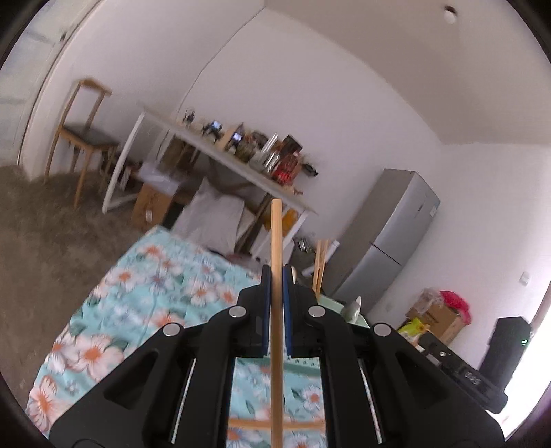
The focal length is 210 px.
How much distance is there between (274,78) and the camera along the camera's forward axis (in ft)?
6.72

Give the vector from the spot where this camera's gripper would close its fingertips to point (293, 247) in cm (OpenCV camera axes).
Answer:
(16.7, 24.8, 200.2)

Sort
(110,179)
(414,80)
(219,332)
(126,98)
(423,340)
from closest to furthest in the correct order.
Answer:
1. (219,332)
2. (423,340)
3. (126,98)
4. (110,179)
5. (414,80)

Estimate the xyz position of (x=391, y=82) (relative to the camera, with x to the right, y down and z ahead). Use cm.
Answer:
(151.7, -181.4, 207.1)

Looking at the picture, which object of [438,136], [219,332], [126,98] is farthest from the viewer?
[438,136]

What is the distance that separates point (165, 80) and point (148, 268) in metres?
2.04

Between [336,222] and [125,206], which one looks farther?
[336,222]

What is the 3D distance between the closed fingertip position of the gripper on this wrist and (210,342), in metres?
0.07

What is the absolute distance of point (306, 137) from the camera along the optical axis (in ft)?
7.25

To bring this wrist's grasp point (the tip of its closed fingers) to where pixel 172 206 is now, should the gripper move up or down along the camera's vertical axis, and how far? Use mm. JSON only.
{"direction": "up", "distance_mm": 124}

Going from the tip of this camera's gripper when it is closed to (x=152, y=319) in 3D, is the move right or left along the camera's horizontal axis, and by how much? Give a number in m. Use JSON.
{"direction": "left", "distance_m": 0.164}

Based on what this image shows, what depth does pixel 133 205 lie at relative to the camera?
1.36 metres

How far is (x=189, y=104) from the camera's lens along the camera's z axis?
80.49 inches

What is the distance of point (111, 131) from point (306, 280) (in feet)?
7.86

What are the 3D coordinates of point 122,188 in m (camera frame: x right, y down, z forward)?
(-1.284, -0.253, 1.397)

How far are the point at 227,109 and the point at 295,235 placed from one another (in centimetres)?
159.5

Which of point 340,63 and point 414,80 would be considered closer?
point 414,80

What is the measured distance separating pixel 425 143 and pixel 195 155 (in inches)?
118.03

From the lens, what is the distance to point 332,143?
2.25 m

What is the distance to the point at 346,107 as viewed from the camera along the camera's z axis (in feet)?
7.13

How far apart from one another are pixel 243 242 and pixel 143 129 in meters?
1.51

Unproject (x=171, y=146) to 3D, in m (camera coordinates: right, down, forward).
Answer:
(-0.907, -0.622, 1.580)

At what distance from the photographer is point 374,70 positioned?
205.3 cm

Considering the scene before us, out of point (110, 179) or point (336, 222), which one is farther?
point (336, 222)

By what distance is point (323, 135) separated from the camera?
2224mm

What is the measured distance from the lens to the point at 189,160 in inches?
75.81

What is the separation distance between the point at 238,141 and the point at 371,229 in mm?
1541
